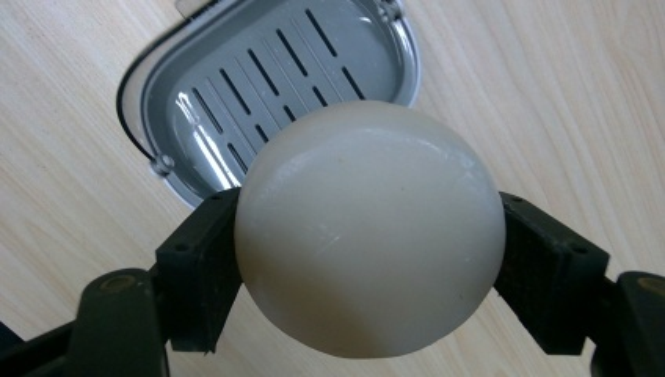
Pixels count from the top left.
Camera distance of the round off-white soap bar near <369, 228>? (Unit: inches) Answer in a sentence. The estimated depth of the round off-white soap bar near <369, 228> from the camera is 2.9 in.
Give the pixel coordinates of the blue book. I don't see a blue book.
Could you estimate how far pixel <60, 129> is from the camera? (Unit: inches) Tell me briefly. The scene depth at pixel <60, 129> is 7.5 in.
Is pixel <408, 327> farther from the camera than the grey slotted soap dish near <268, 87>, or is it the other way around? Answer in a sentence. In this photo, of pixel <408, 327> and the grey slotted soap dish near <268, 87>, the more distant one is the grey slotted soap dish near <268, 87>.
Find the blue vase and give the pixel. This photo doesn't show any blue vase.
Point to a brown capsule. I can't see the brown capsule here.
